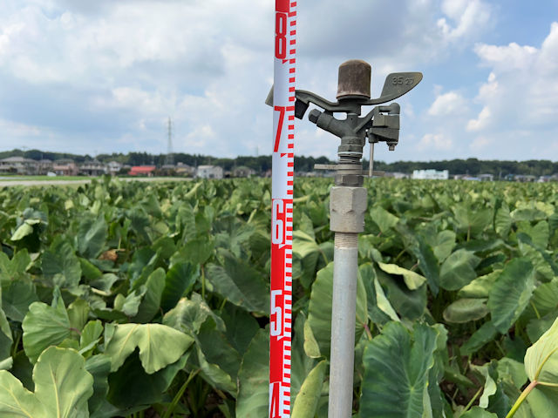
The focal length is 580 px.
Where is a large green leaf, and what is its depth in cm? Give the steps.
Pixel: (325, 308)
Edges: (327, 357), (332, 263)
Size in the image = sqrt((332 - 327)**2 + (357 - 263)**2) = 94 px
Actual size ~ 15.4 cm
Depth = focal length * actual size / size in the image = 580 * 15.4 / 94 = 95.0 cm
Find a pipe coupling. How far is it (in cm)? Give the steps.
Pixel: (347, 209)
Edges: (345, 232), (349, 187)
Size in the image = sqrt((349 - 345)**2 + (232 - 187)**2) = 45 px
Actual size ~ 5.3 cm
Depth = focal length * actual size / size in the image = 580 * 5.3 / 45 = 68.3 cm
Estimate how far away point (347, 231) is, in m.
0.68
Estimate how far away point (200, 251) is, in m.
1.28
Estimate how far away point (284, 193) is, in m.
0.69
